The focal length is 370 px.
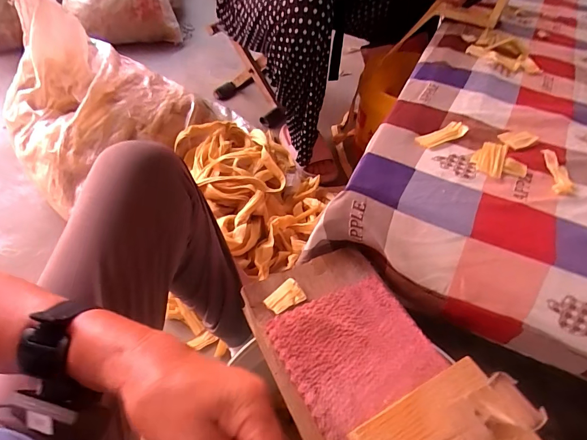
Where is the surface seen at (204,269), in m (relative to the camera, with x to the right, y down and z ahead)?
(-0.120, 0.067, 0.493)

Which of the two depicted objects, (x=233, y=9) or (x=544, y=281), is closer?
(x=544, y=281)

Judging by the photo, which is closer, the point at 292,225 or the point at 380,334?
the point at 380,334

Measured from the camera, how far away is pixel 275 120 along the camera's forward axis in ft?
3.841

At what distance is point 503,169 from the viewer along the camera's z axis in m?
0.457

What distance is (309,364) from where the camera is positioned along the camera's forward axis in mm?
374

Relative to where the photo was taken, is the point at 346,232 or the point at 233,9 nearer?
the point at 346,232

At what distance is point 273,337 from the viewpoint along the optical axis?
1.284 ft

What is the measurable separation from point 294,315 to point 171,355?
0.198 m

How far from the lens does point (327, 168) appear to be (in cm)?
104.6

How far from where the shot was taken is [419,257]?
0.424 m

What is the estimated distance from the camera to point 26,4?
2.518 ft

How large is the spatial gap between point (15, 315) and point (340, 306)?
30.2cm

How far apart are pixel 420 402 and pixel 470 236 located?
0.562 ft

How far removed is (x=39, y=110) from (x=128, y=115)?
0.196 m

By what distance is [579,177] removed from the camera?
46.5cm

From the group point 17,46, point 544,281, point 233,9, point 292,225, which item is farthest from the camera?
point 17,46

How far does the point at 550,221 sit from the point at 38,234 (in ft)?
3.448

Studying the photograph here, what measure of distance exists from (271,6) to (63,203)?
62.7 centimetres

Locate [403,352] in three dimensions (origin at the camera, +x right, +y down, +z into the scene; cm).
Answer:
(11.4, 13.7, 39.1)

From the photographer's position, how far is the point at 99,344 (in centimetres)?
23.0

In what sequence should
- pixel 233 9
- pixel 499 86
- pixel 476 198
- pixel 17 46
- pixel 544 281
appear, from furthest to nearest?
pixel 17 46 > pixel 233 9 > pixel 499 86 > pixel 476 198 > pixel 544 281

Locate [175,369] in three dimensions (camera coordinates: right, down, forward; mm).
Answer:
(-71, 89, 217)
